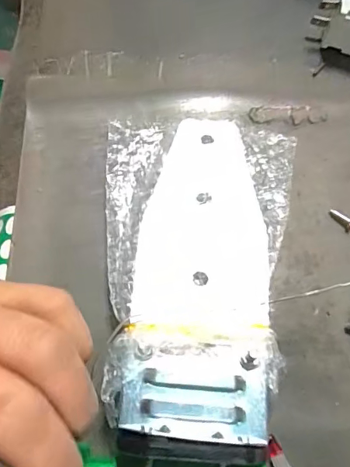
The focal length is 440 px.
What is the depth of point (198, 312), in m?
0.191
